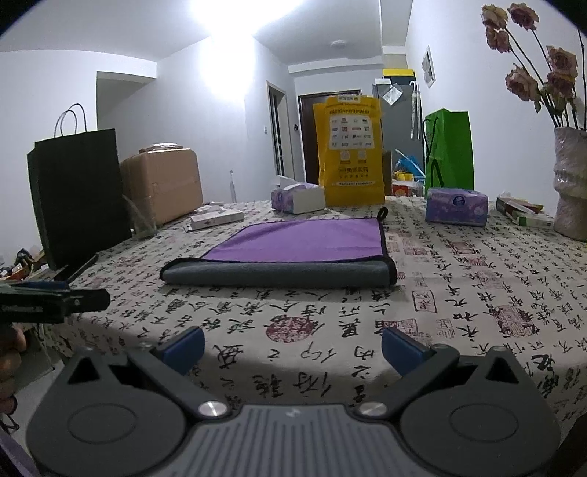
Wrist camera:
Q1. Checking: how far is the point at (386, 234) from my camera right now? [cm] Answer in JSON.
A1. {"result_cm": 45.8}

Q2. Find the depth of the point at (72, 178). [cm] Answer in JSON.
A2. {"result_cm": 47.1}

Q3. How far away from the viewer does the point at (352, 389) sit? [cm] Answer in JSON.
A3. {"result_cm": 17.1}

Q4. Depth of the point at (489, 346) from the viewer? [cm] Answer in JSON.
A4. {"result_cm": 16.8}

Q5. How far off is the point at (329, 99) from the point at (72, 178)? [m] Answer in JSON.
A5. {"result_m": 0.686}

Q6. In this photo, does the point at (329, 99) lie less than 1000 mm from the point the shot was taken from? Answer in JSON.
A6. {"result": true}

